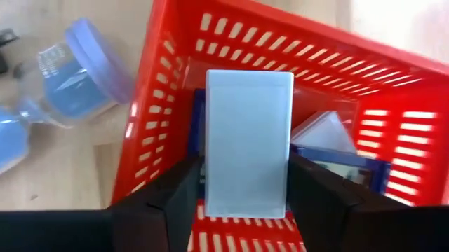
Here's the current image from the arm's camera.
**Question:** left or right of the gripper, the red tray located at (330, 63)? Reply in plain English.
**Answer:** To grasp the red tray located at (330, 63), the jaws have to slide right.

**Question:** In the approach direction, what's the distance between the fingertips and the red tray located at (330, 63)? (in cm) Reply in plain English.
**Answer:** Projected onto the approach axis, the distance from the fingertips to the red tray located at (330, 63) comes to 2.6 centimeters.

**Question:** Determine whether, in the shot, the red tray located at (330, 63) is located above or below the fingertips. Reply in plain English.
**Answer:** The red tray located at (330, 63) appears above the fingertips in the shot.

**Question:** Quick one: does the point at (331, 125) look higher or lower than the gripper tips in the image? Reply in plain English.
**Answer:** The point at (331, 125) is higher in the image.

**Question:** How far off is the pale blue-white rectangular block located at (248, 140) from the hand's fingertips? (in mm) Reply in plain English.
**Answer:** From the end effector fingertips to the pale blue-white rectangular block located at (248, 140) it is 18 millimeters.

